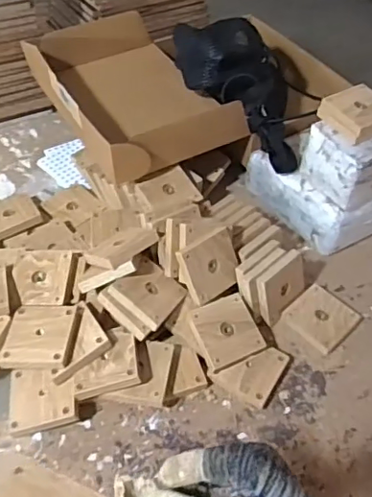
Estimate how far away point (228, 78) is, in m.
0.906
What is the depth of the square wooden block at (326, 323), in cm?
78.1
